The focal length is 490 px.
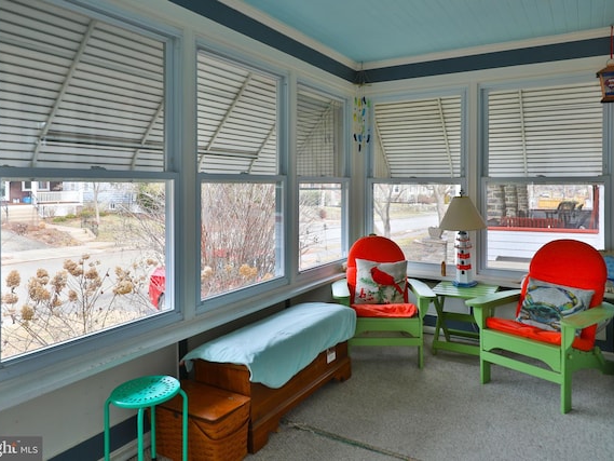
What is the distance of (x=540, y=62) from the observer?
394 centimetres

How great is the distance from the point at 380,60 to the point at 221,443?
3.60 meters

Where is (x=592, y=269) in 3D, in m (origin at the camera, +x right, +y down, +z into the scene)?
(1.96, 0.27, 3.34)

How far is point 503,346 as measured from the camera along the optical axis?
3283 mm

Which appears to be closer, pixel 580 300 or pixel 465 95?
pixel 580 300

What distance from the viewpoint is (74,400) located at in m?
2.31

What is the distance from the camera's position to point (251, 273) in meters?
3.50

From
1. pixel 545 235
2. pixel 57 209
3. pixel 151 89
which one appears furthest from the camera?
pixel 545 235

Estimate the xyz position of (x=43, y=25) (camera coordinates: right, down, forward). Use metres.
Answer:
(-1.15, -0.89, 2.15)

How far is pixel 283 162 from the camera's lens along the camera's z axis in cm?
378

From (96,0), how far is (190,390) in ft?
6.55

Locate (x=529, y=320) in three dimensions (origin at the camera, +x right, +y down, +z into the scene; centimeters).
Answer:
(156, 63, 342)

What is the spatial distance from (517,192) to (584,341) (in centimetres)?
146

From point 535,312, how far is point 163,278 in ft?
8.25

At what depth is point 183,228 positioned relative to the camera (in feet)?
9.31

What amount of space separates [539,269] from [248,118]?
2383 mm

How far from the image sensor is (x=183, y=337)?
2721mm

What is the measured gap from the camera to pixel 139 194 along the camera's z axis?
263 centimetres

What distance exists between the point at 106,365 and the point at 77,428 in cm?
34

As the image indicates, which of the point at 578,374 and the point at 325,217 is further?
the point at 325,217

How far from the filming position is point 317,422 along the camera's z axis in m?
2.89

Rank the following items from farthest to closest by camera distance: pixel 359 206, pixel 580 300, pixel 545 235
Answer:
pixel 359 206, pixel 545 235, pixel 580 300

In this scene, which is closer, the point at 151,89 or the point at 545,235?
the point at 151,89
